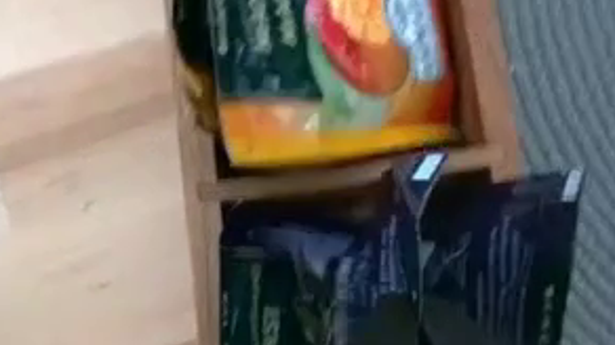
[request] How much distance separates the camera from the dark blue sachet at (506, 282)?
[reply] 0.116 m.
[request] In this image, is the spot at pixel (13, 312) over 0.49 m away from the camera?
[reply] No.
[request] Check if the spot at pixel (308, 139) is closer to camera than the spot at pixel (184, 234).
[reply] Yes.
